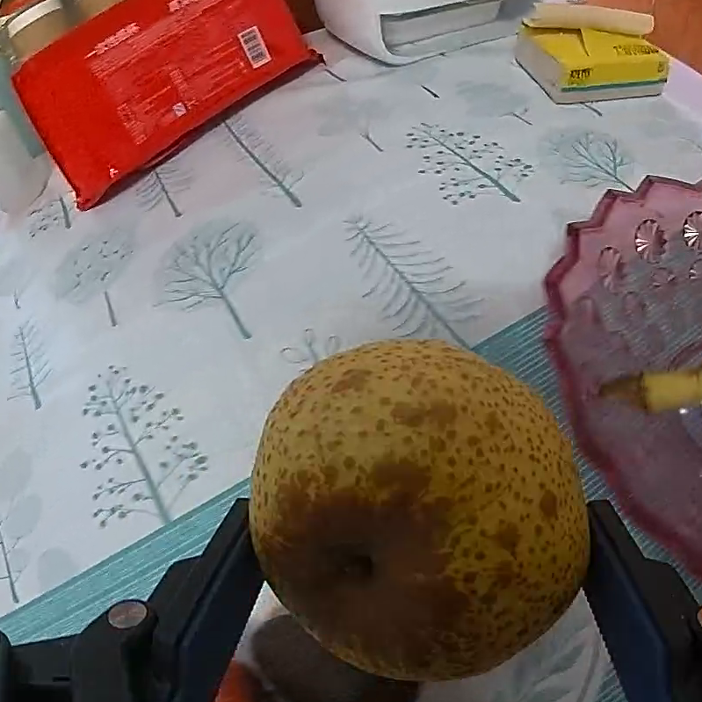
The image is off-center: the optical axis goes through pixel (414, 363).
Find the dark avocado in the camera frame (x right, y down, z forward) and report its coordinates in inches.
-1.3, 5.1, 7.5
Locate the yellow tissue pack in 3D relative to the camera. Output x, y, z in inches, where the axes are x right, y down, z forward.
6.8, -11.9, 17.1
in camera coordinates (x right, y down, z forward), what is the position of the red package? use inches.
-9.2, -10.7, 15.3
Using the camera axes x right, y down, z forward, what are the x, y, z coordinates of the speckled yellow-brown pear in inches?
0.0, 0.8, 3.1
